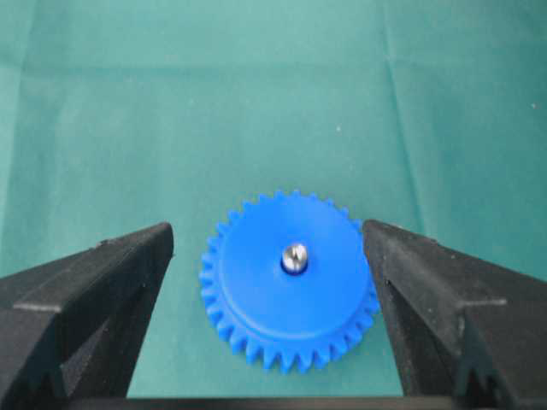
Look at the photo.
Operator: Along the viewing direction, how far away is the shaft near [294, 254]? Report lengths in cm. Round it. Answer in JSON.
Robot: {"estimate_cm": 27}
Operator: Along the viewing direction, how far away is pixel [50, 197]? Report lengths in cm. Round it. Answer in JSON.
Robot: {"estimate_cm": 32}
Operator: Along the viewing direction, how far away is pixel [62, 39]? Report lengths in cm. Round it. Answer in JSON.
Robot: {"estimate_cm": 38}
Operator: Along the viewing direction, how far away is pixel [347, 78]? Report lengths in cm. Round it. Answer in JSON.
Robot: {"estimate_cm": 38}
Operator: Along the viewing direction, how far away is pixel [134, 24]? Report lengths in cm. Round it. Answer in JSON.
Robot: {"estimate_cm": 39}
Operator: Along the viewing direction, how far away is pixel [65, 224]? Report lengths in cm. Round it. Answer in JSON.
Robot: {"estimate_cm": 32}
